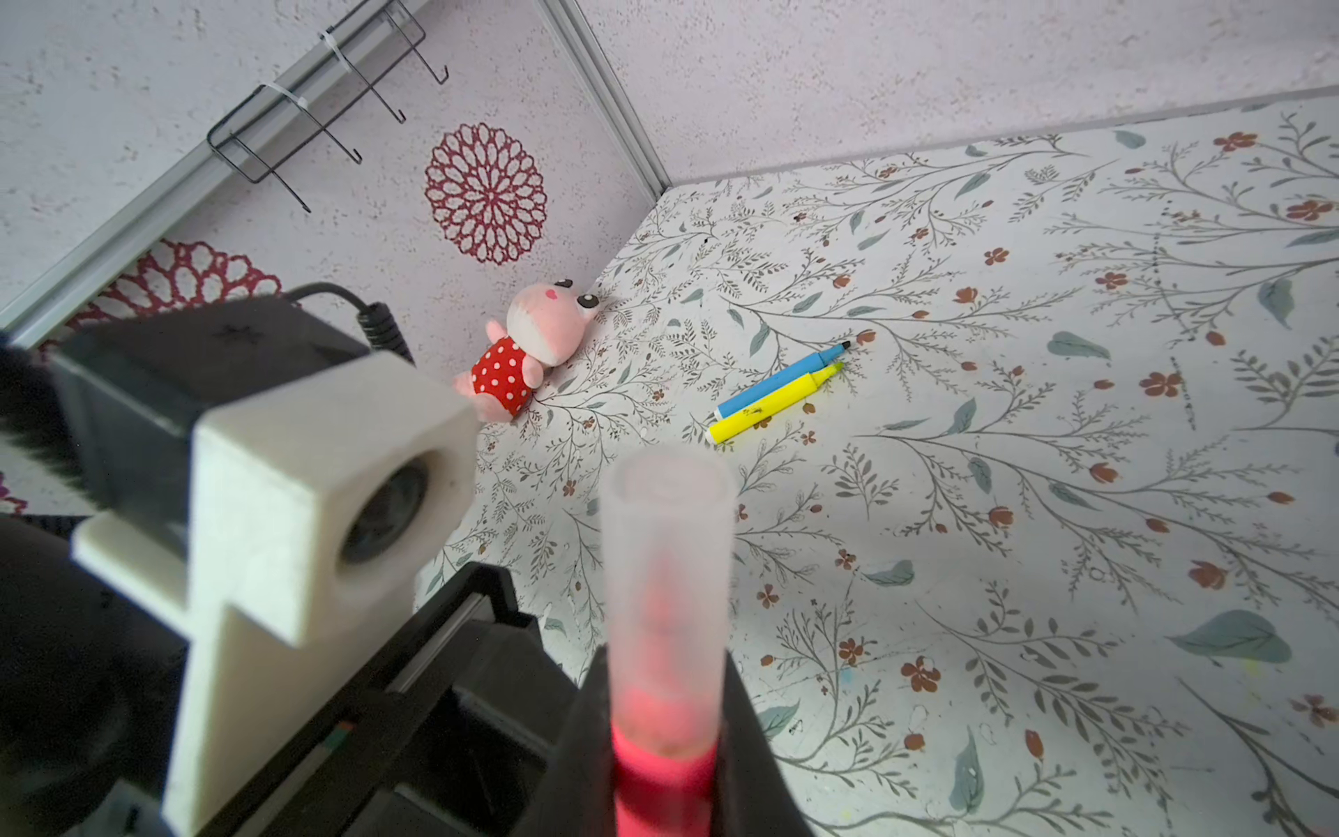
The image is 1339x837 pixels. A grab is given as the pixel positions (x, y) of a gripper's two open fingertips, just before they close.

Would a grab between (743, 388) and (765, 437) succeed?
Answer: Yes

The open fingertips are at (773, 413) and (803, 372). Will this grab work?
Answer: No

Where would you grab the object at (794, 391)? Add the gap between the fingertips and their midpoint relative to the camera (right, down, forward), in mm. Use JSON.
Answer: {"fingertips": [[778, 364], [808, 418]], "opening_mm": 65, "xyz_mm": [106, -13, 388]}

